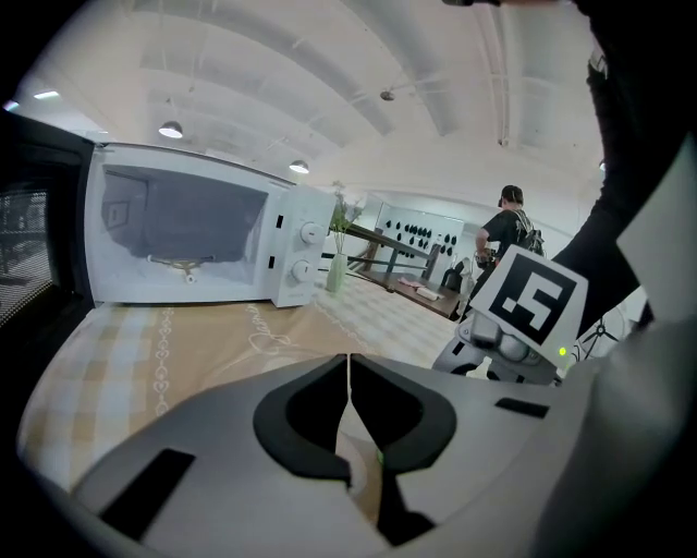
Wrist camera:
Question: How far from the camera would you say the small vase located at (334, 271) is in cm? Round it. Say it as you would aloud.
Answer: fifty-two centimetres

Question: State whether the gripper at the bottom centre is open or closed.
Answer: Closed

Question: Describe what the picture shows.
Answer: A gripper faces an open white microwave on a table covered with checkered and tan cloth, with a vase of flowers beside it, a second gripper on the right and a person in a black cap in the background.

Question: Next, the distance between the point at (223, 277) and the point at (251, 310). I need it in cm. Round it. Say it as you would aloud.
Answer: nine centimetres

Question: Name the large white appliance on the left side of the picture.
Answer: A microwave

